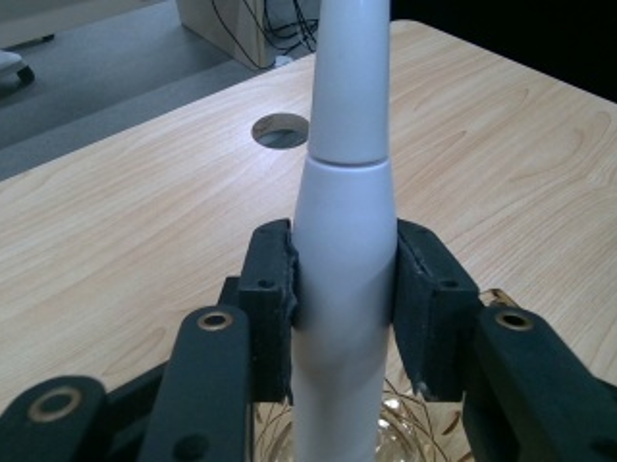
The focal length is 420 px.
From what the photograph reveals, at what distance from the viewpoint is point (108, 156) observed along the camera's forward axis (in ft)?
1.053

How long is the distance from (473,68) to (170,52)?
61.75 inches

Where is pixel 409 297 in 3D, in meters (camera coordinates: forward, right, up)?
(0.087, 0.021, -0.014)

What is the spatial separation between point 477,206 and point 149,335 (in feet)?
0.730

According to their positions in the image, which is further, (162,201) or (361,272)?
(162,201)

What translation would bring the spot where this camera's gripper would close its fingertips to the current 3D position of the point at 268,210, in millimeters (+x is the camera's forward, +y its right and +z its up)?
(170, -33, 21)

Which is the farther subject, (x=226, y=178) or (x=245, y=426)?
(x=226, y=178)

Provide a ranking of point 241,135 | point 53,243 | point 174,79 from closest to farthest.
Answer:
point 53,243
point 241,135
point 174,79

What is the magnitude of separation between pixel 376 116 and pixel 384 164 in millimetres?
10

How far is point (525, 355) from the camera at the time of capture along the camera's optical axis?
63 millimetres

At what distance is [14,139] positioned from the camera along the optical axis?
1.314 metres

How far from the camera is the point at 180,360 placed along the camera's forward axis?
0.061m

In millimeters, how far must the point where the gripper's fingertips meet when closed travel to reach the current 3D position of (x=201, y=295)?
146

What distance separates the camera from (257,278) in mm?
79

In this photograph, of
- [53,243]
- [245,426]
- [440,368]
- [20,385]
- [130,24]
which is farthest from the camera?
[130,24]

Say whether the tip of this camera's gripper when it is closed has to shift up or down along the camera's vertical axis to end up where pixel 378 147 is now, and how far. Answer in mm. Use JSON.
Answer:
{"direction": "up", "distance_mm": 24}

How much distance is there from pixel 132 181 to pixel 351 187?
0.848ft

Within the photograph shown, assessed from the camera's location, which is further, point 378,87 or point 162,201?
point 162,201

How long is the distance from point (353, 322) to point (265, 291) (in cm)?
2.8

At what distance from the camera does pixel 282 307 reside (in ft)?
0.249

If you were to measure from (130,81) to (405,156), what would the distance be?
1507 millimetres

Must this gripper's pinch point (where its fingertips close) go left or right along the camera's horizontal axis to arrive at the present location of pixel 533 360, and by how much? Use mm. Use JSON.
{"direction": "right", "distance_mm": 26}

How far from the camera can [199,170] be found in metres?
0.311

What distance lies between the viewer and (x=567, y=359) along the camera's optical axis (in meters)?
0.062

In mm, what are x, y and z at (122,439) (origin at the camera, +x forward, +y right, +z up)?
(62, -28, -32)

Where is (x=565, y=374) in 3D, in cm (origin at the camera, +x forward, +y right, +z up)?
(5.9, 3.6, -2.0)

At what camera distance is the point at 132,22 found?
1869 mm
